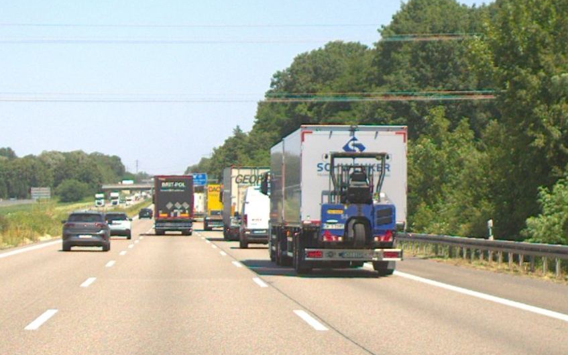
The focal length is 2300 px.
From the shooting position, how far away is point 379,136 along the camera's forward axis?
54.2m

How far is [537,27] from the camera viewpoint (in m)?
74.7

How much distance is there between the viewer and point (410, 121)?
54138 mm

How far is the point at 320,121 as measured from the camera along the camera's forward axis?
5381 cm

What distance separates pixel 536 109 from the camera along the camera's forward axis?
75.5 m

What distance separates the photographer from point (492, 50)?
2976 inches

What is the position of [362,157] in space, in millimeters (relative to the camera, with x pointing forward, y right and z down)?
(54101, 1839, -469)

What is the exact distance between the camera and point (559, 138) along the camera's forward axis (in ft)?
236

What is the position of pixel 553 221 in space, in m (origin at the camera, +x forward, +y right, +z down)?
(70.51, 8.23, 1.32)

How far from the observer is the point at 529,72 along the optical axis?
76.2 meters

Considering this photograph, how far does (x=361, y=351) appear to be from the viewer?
82.9ft
